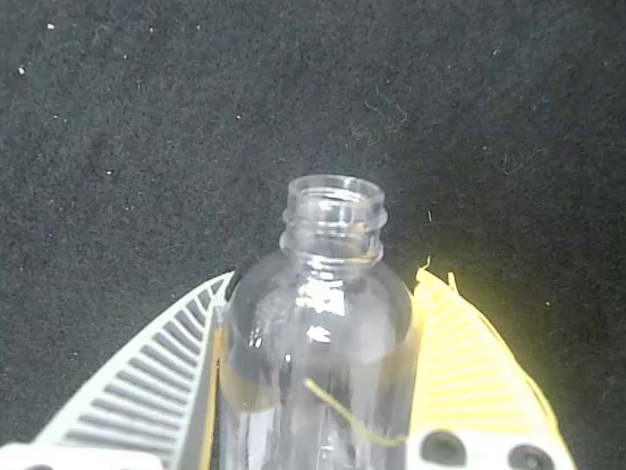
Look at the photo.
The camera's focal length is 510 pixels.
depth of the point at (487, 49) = 13.8 cm
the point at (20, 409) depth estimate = 18.8 cm
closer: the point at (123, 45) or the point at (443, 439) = the point at (443, 439)
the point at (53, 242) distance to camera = 16.9 cm
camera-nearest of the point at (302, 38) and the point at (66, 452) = the point at (66, 452)
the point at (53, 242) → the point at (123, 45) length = 6.8 cm
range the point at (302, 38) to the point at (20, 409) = 16.3 cm
